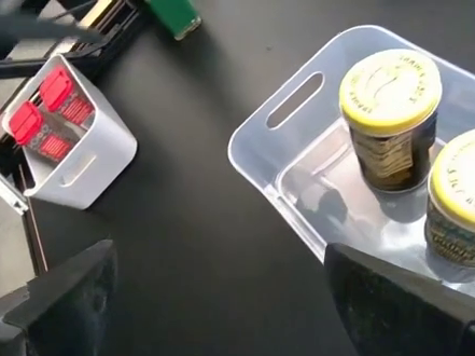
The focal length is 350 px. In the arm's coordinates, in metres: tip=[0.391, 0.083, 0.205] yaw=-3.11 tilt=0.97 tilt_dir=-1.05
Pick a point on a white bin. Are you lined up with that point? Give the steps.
White bin: at (94, 162)
Going straight down, the gripper lands at: (357, 321)
Error right in the picture ≈ -0.231 m
Error up in the picture ≈ 0.177 m
Picture right, in the arm's axes = (cos(yaw), sin(yaw)) = (cos(-3.11), sin(-3.11)) = (-1.000, -0.032)
Picture up, in the arm's axes = (-sin(yaw), cos(yaw)) = (0.032, -1.000)
Move = error right × picture right + error up × picture up = -0.231 × (-1.000, -0.032) + 0.177 × (0.032, -1.000) = (0.237, -0.170) m
Target = tip + move = (0.391, 0.083) + (0.237, -0.170) = (0.628, -0.087) m
Distance to move = √(0.237² + (-0.170)²) = 0.292 m
Lined up (within 0.02 m)? 0.292 ≥ 0.02, so no
